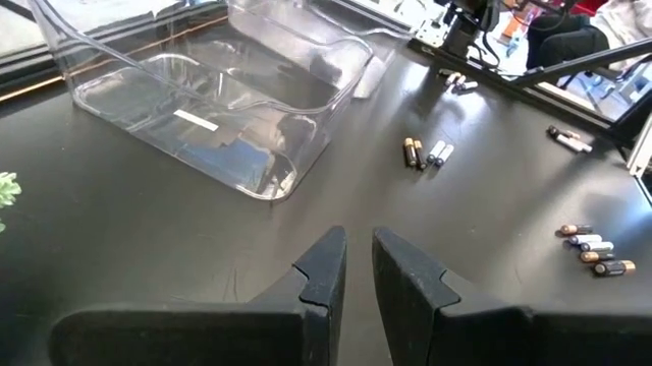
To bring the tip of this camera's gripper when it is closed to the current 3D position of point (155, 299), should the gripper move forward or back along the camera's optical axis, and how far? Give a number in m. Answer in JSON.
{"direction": "forward", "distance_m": 0.107}

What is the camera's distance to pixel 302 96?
0.434 metres

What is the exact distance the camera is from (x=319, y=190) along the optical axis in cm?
32.7

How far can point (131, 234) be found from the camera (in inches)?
9.55

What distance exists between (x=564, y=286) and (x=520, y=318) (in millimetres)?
381

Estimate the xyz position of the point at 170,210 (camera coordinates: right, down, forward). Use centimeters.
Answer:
(-12.8, 2.0, 26.5)

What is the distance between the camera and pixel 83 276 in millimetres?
214

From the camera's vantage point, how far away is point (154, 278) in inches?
8.89

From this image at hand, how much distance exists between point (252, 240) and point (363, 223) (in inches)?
4.18

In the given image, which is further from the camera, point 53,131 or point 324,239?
point 53,131

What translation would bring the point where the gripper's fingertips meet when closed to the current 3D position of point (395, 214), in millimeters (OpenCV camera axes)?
(58, 9, 225)

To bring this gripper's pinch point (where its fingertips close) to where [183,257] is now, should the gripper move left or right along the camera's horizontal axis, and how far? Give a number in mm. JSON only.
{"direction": "left", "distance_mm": 117}

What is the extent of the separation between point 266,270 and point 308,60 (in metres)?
0.337

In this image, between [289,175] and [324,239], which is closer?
[324,239]

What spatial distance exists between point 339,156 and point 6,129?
298 millimetres

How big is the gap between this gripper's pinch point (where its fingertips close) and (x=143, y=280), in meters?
0.183

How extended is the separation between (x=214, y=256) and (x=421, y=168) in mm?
260

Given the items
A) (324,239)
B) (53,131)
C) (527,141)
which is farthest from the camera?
(527,141)

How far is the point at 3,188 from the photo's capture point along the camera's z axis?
16.5 centimetres

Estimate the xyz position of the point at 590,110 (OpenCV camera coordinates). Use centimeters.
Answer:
(54.7, -16.0, 68.2)

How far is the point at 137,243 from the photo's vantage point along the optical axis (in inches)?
9.40

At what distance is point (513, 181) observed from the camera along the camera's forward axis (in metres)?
0.442

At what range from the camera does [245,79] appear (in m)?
0.423

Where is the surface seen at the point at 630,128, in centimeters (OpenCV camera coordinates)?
(59.2, -11.4, 64.1)

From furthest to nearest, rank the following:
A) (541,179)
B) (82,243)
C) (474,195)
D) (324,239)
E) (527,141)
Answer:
(527,141) > (541,179) > (474,195) > (82,243) > (324,239)

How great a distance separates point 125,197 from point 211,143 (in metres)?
0.080
